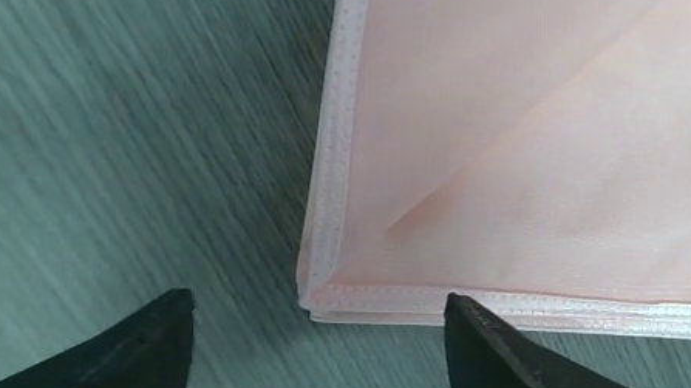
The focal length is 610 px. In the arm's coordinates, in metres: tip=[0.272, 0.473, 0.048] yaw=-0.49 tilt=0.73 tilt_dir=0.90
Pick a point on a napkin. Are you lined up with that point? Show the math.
Napkin: pixel (558, 82)
Going straight down, the gripper lands at: (305, 285)
Gap right in the picture ≈ 0.071 m
Gap up in the picture ≈ 0.057 m
Picture right, in the arm's axes = (cos(yaw), sin(yaw)) = (cos(-0.49), sin(-0.49)) = (0.882, -0.471)
Picture up, in the arm's axes = (-sin(yaw), cos(yaw)) = (0.471, 0.882)
Move = gap right × picture right + gap up × picture up = 0.071 × (0.882, -0.471) + 0.057 × (0.471, 0.882) = (0.089, 0.017) m
Goal = tip + move = (0.272, 0.473) + (0.089, 0.017) = (0.361, 0.490) m
Length of the move = √(0.089² + 0.017²) = 0.091 m
Lined up (within 0.02 m)? 0.091 ≥ 0.02, so no
